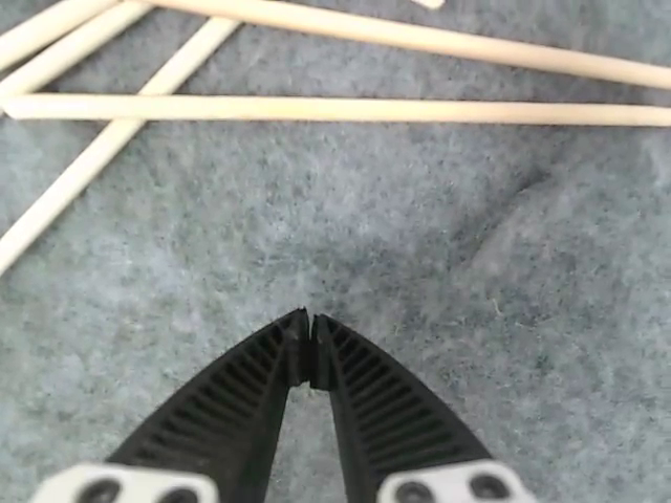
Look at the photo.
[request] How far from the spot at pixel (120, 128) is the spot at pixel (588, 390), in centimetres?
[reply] About 15.6 cm
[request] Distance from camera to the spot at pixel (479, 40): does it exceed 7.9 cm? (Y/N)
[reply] Y
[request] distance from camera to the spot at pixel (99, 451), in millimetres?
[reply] About 132 mm
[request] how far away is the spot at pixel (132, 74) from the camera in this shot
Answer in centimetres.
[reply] About 12.1 cm
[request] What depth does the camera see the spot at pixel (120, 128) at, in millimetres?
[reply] About 118 mm
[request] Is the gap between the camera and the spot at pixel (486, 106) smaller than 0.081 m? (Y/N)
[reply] N
